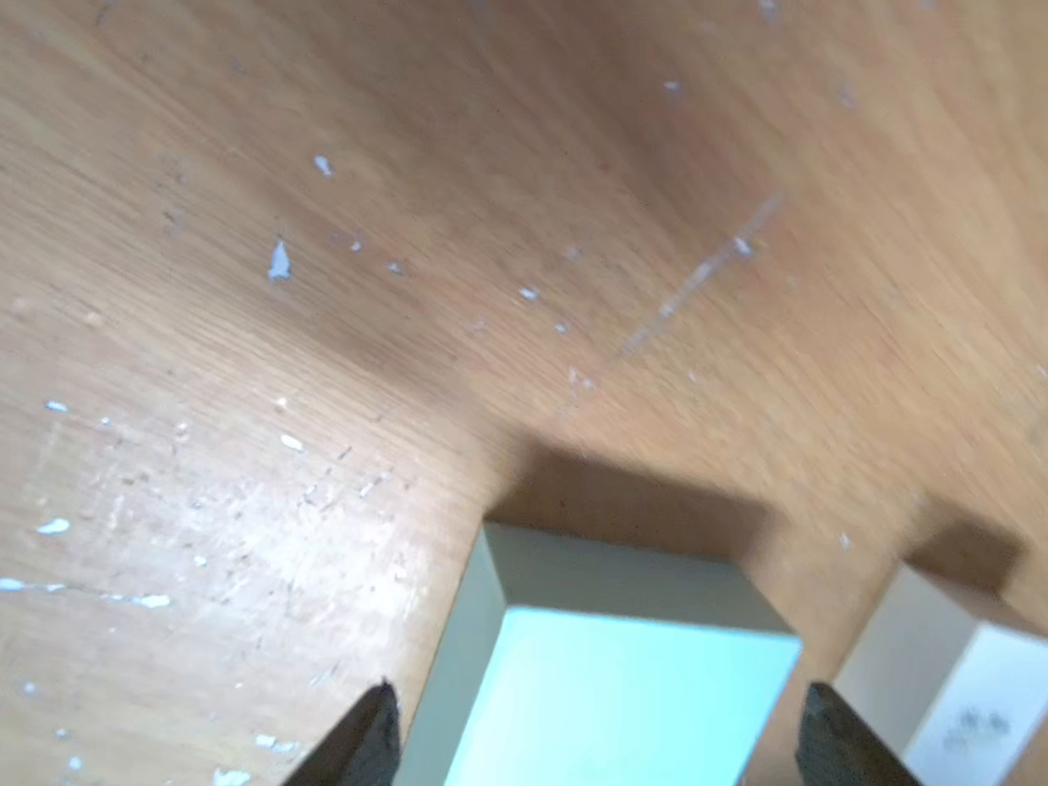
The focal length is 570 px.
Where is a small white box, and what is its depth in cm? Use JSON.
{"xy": [952, 677], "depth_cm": 20.1}
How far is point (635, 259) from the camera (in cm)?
14.8
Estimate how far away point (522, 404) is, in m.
0.150
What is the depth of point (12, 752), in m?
0.134
